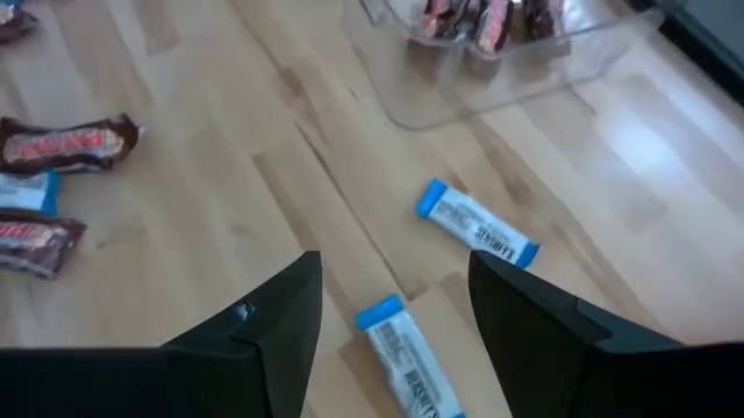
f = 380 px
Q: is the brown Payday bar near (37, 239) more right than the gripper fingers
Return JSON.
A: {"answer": false}
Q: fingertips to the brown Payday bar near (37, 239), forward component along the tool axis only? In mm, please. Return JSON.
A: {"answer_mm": 119}
